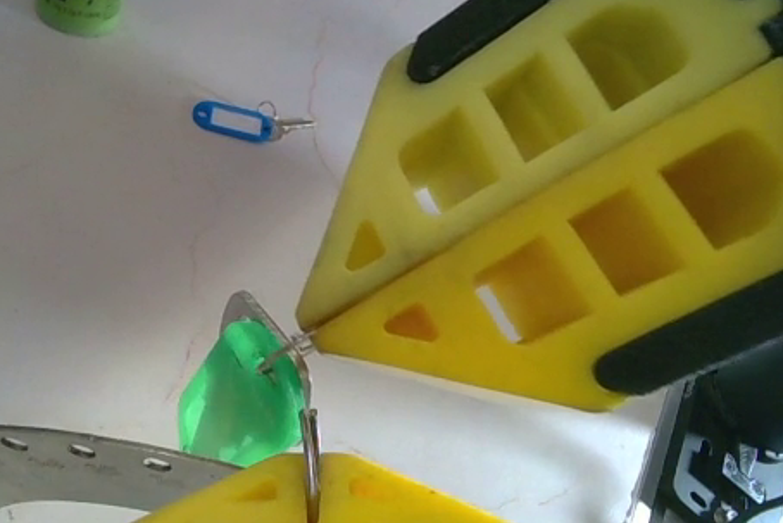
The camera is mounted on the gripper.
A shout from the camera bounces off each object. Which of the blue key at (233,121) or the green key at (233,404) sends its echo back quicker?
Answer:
the green key
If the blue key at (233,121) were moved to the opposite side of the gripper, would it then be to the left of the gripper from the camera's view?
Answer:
no
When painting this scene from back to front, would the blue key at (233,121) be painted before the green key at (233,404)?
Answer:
yes
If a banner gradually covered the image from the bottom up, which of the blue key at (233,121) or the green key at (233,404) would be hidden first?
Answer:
the green key
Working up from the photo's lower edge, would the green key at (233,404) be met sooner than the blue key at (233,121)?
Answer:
yes
